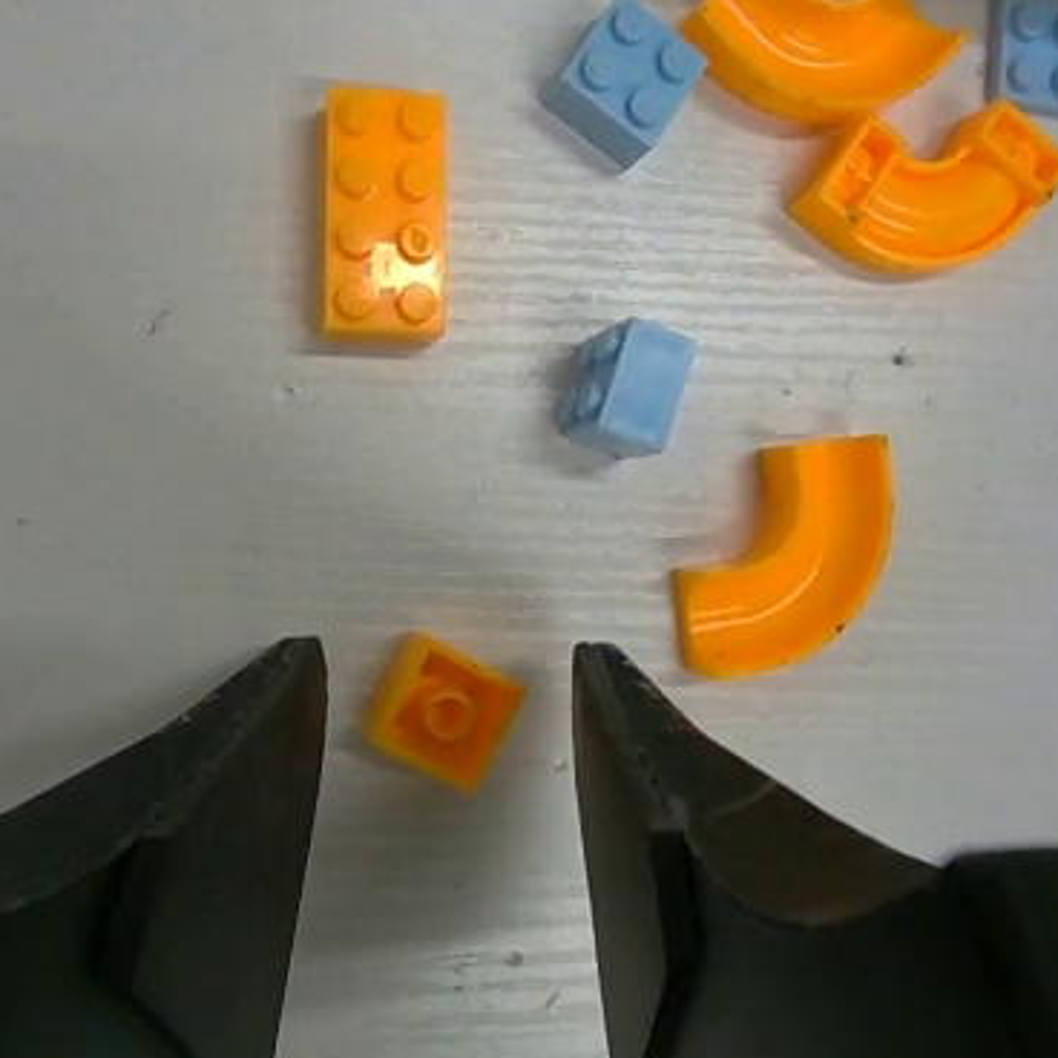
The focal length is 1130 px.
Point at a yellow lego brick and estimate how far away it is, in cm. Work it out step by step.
Position in the image: (438, 714)
Edge pixels: (383, 683), (502, 742)
Apparent size = sqrt((502 - 383)^2 + (742 - 683)^2) = 133 px
Actual size: about 1.7 cm
Distance from the camera = focal length * actual size / apparent size = 1130 * 1.7 / 133 = 14.4 cm
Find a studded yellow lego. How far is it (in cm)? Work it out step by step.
Position in the image: (389, 136)
Edge pixels: (383, 337), (389, 90)
Apparent size = sqrt((389 - 383)^2 + (337 - 90)^2) = 247 px
Actual size: about 3.2 cm
Distance from the camera = focal length * actual size / apparent size = 1130 * 3.2 / 247 = 14.6 cm
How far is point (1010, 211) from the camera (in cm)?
17.0
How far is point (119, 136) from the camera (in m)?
0.145
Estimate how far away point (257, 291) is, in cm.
14.9
